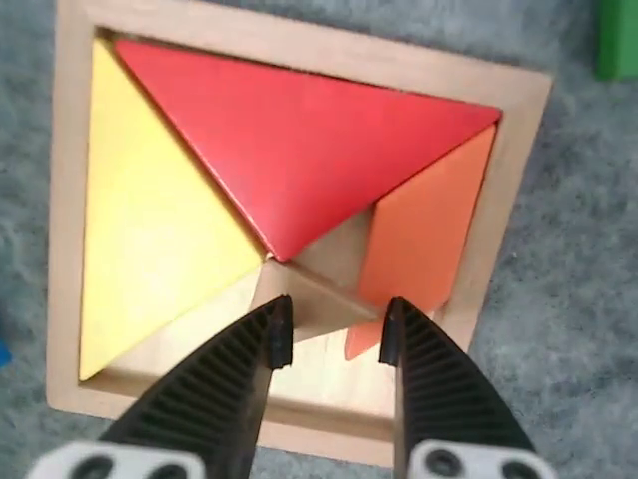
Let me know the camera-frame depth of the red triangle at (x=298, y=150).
117 mm
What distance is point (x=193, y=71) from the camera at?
113 mm
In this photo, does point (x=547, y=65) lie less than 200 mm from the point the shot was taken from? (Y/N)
Y
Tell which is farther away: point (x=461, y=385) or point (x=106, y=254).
point (x=106, y=254)
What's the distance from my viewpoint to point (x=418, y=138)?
114 mm
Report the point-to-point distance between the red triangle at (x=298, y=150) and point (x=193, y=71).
32 mm
